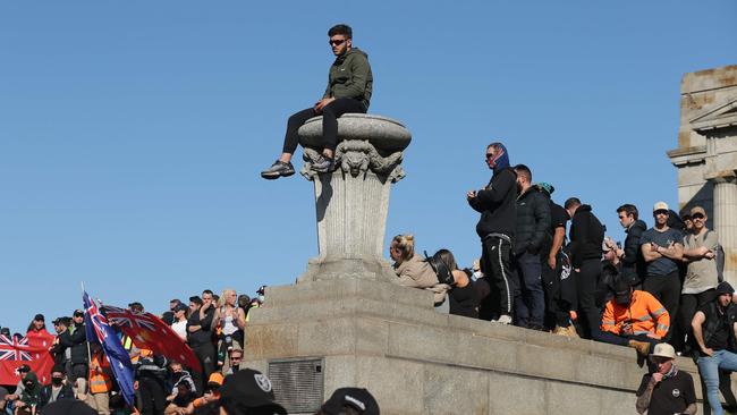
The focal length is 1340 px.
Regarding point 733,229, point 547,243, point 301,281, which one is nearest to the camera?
point 301,281

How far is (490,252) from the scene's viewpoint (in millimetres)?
14547

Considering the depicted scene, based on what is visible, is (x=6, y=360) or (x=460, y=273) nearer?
(x=460, y=273)

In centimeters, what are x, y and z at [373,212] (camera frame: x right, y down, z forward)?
(5, 5, 1297)

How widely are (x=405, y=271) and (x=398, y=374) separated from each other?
2.14 metres

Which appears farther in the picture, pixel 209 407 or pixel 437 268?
pixel 437 268

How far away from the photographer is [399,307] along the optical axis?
12.4 meters

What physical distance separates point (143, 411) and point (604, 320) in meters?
6.71

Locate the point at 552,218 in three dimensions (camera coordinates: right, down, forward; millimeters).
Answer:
(2146, 125, 15625)

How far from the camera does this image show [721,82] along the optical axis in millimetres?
36594

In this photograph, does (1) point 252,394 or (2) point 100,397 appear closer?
(1) point 252,394

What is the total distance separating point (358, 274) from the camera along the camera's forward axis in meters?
12.6

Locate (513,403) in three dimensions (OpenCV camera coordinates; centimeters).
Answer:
(141, 191, 1312)

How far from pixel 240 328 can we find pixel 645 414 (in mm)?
5474

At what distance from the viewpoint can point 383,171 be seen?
42.7 ft

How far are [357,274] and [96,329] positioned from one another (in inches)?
281

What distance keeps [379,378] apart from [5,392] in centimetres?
950

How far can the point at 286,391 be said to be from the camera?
39.9ft

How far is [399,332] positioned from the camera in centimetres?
1218

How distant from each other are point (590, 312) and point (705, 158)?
19.2m

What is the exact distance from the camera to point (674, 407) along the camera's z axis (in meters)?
13.8

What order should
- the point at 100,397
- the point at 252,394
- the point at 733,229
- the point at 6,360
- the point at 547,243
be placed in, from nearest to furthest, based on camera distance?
1. the point at 252,394
2. the point at 547,243
3. the point at 100,397
4. the point at 6,360
5. the point at 733,229

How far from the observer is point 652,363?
1470 centimetres
